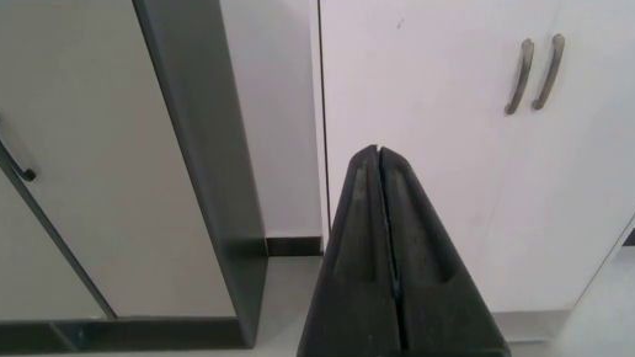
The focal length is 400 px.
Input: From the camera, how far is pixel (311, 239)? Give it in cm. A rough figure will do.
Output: 102
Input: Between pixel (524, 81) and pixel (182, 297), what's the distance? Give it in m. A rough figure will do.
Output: 0.64
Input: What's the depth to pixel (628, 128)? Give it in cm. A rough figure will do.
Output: 48
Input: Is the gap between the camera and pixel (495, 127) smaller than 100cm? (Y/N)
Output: Y
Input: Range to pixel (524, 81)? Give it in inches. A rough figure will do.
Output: 17
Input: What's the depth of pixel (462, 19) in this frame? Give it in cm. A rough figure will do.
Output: 40
